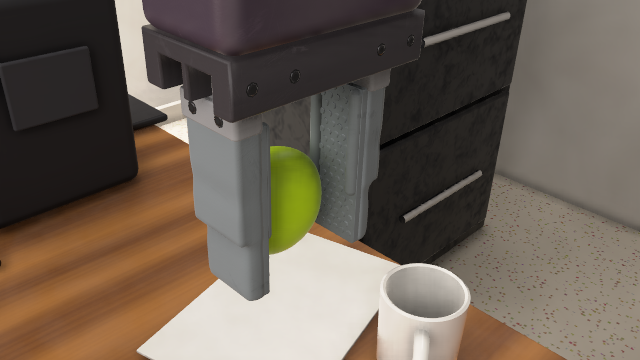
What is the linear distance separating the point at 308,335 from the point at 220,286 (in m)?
0.104

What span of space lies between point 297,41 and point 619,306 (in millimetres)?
1763

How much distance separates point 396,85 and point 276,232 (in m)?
1.110

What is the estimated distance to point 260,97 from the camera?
0.187 meters

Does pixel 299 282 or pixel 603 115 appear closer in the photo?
pixel 299 282

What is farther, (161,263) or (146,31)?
(161,263)

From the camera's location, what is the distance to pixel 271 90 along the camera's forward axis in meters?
0.189

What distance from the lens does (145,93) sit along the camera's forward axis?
2.707 metres

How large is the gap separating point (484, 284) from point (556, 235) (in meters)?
0.394

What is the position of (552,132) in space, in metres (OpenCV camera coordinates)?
(0.815, -0.166, 2.118)

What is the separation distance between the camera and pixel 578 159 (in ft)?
6.836

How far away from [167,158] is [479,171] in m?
1.162

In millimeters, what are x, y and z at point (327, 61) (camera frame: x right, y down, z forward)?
(3, -40, 203)

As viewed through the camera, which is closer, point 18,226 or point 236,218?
point 236,218

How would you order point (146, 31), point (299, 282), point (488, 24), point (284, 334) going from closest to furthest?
point (146, 31) < point (284, 334) < point (299, 282) < point (488, 24)

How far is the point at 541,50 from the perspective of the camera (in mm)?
2045

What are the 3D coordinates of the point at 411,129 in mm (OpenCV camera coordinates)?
(217, -120, 1431)

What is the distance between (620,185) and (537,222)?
29.3 cm

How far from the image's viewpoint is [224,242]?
0.236 m

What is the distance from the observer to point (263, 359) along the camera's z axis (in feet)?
1.611

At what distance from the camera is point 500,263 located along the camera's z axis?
184.7 centimetres

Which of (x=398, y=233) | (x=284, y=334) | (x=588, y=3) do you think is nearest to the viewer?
(x=284, y=334)

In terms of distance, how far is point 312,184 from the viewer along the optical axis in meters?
0.257
